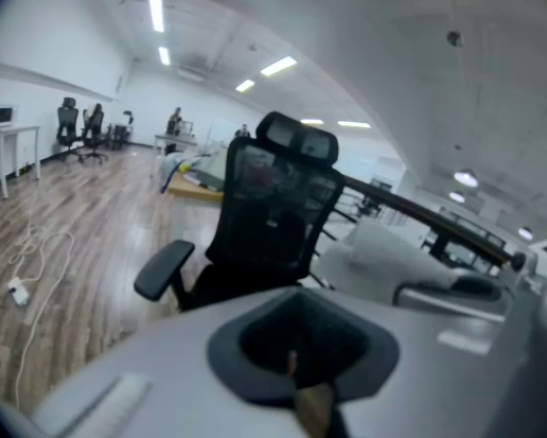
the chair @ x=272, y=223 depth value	0.662 meters
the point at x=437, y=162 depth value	2.859 meters
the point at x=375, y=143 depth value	4.527 meters
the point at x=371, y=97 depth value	1.544 meters
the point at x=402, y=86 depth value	1.181 meters
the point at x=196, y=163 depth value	0.809 meters
